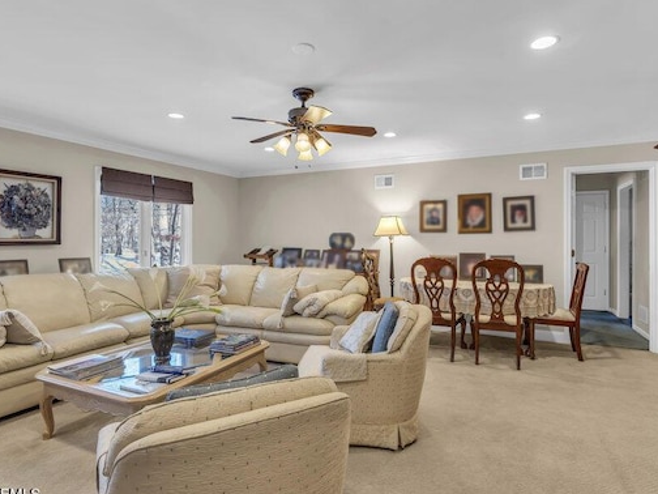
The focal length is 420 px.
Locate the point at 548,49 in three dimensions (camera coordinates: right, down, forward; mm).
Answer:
(1261, -1134, 2392)

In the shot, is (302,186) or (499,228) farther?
(302,186)

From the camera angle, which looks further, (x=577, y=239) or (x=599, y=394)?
(x=577, y=239)

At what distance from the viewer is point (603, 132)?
14.1ft

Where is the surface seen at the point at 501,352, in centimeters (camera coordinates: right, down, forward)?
(186, 113, 455)

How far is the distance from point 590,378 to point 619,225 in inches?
149

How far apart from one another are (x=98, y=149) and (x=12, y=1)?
114 inches

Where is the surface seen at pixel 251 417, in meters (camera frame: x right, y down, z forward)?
(-0.19, 0.42, 1.05)

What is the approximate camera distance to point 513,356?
4379mm

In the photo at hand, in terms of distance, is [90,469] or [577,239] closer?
[90,469]

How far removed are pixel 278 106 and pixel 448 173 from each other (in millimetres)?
2763

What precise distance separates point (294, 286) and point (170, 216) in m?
2.20

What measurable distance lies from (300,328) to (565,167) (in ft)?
11.5

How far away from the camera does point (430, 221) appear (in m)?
5.45

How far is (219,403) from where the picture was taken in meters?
1.12

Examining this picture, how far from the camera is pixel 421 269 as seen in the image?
5.42 meters

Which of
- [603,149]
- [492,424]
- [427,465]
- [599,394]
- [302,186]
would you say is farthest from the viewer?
[302,186]

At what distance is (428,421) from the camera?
283cm

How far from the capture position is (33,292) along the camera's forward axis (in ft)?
11.8

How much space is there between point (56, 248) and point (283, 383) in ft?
13.3

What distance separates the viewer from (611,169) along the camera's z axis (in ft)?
15.1

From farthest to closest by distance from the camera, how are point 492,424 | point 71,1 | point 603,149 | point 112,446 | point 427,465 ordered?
point 603,149, point 492,424, point 427,465, point 71,1, point 112,446

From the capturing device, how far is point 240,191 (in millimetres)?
6795
